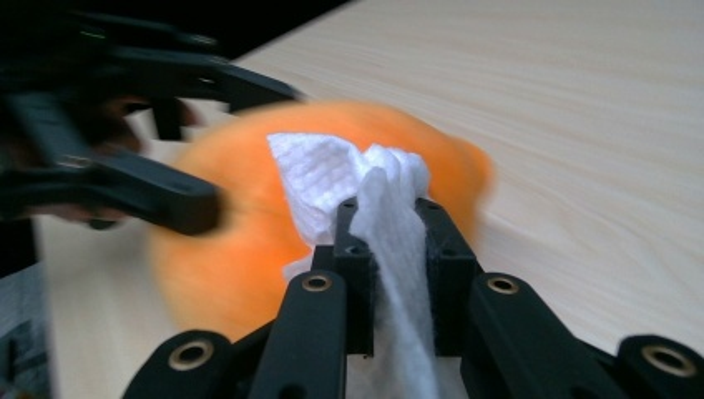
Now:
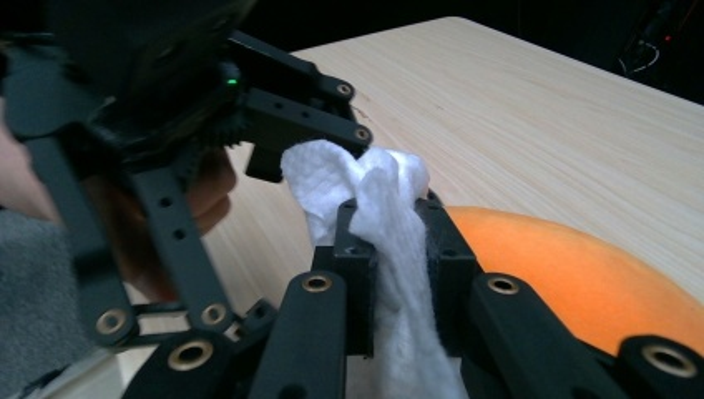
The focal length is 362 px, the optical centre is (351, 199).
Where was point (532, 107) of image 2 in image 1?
[473, 37]
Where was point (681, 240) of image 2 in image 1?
[643, 114]
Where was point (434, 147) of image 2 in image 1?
[371, 102]
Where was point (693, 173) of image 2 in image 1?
[652, 47]
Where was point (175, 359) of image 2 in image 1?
on the gripper
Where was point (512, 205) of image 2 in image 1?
[453, 131]
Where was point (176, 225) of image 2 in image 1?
moved
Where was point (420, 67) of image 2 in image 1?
[359, 36]
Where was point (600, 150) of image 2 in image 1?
[547, 55]
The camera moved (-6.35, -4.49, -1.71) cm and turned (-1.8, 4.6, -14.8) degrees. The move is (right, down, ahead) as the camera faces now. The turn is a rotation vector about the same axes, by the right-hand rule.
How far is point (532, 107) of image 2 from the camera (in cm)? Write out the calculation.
In image 1: (473, 37)
Lens distortion: small
With the camera's turn undone = (473, 37) rotated by (1.8, -4.6, 14.8) degrees = (481, 61)
Parallax in x = 481 - 532 = -51 px
Pixels from centre = 481 - 351 = 130 px
Depth = (focal length * move right - pixels from centre * move ahead) / parallax = (362 * (-6.35) - 130 * (-1.71)) / (-51) = (-2298.7 - (-222.3)) / (-51) = -2076.4 / (-51) = 40.7 cm
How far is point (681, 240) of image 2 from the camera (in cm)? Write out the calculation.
In image 1: (643, 114)
Lens distortion: small
With the camera's turn undone = (643, 114) rotated by (1.8, -4.6, 14.8) degrees = (612, 177)
Parallax in x = 612 - 681 = -69 px
Pixels from centre = 612 - 351 = 261 px
Depth = (focal length * move right - pixels from centre * move ahead) / parallax = (362 * (-6.35) - 261 * (-1.71)) / (-69) = (-2298.7 - (-446.31)) / (-69) = -1852.39 / (-69) = 26.8 cm
